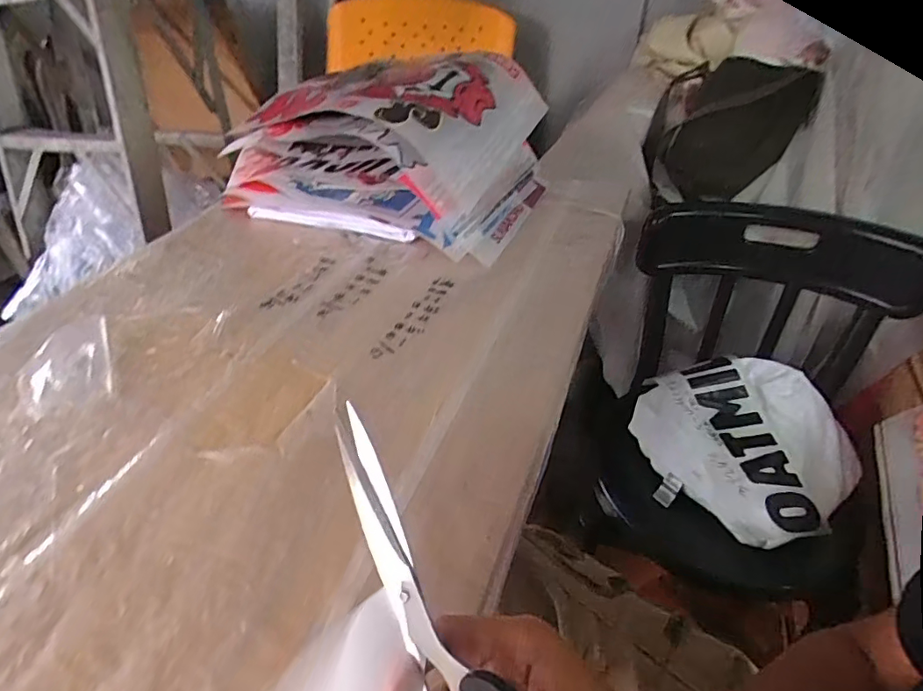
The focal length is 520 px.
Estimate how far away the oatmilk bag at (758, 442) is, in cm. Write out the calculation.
Opposite edges: (640, 452), (857, 452)
Physical span ≈ 33.6 cm
Span in pixels = 857 − 640 = 217 px
Distance = focal length × physical span ÷ span in pixels = 520 × 33.6 ÷ 217 = 80.5 cm
